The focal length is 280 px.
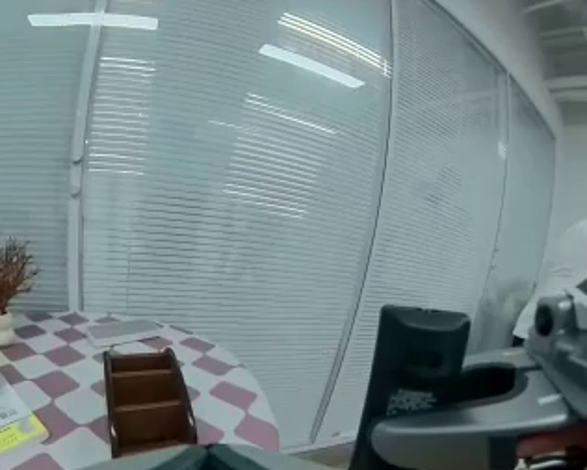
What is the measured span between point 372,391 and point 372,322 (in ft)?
3.922

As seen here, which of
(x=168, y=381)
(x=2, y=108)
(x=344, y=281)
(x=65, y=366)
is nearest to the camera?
(x=168, y=381)

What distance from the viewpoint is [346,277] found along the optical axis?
1165 millimetres

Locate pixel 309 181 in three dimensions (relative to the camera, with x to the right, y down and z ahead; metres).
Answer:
(0.057, -0.190, 1.047)

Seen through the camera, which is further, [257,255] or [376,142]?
[376,142]

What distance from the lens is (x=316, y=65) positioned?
3.403 ft

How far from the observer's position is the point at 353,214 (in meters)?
1.157

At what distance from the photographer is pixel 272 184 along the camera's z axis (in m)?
0.974

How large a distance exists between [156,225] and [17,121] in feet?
1.733

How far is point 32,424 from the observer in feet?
0.683

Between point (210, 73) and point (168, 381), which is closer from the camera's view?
point (168, 381)

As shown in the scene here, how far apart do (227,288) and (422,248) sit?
966 mm

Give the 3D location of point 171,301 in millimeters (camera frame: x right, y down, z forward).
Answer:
(-383, 204, 817)

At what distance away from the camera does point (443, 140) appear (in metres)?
1.415

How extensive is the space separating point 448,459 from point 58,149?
38.04 inches

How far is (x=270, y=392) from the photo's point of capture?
104.0 cm

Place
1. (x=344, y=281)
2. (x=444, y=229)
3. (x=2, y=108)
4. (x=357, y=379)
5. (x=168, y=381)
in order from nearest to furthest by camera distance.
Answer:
1. (x=168, y=381)
2. (x=2, y=108)
3. (x=344, y=281)
4. (x=357, y=379)
5. (x=444, y=229)

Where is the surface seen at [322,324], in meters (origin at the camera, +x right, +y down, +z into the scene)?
(0.127, 0.355, 1.129)

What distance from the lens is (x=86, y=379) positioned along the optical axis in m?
0.366

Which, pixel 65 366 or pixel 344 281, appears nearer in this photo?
pixel 65 366

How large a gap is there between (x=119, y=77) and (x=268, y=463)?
979mm

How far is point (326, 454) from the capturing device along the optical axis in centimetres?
119.0

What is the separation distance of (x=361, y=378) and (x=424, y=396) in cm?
131.6
